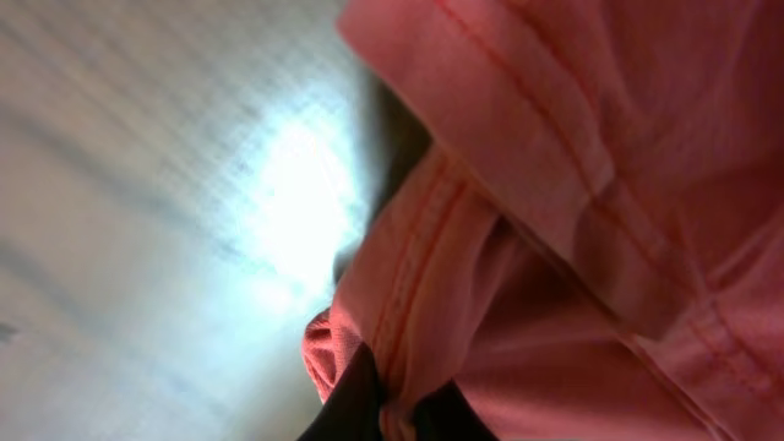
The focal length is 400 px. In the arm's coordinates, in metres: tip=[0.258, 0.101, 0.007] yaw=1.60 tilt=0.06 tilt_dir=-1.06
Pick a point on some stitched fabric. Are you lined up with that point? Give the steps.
Stitched fabric: at (561, 281)
Going straight down, the gripper lands at: (396, 303)
Offset right in the picture ≈ 0.044 m
Offset up in the picture ≈ 0.011 m
Picture right, in the arm's axes = (cos(yaw), sin(yaw)) = (cos(1.60), sin(1.60)) = (-0.029, 1.000)
Picture up, in the arm's axes = (-sin(yaw), cos(yaw)) = (-1.000, -0.029)
Move = offset right × picture right + offset up × picture up = 0.044 × (-0.029, 1.000) + 0.011 × (-1.000, -0.029) = (-0.012, 0.044) m
New position = tip + move = (0.258, 0.101) + (-0.012, 0.044) = (0.246, 0.145) m
Length of the move = √((-0.012)² + 0.044²) = 0.046 m
Lined up (within 0.02 m)? 0.046 ≥ 0.02, so no
